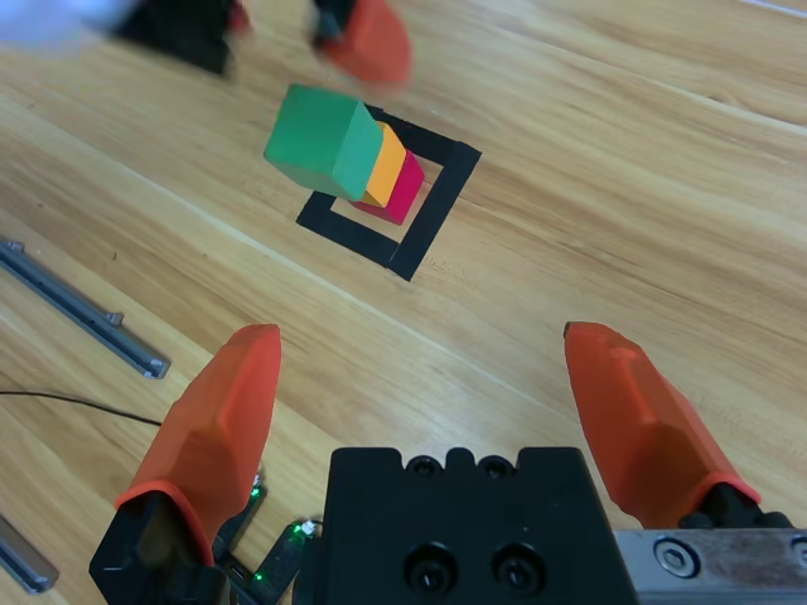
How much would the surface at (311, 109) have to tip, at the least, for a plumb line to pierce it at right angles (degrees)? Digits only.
5

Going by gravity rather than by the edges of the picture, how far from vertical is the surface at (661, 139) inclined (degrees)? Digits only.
90

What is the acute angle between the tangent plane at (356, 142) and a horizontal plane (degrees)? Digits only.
86

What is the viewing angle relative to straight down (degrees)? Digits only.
18

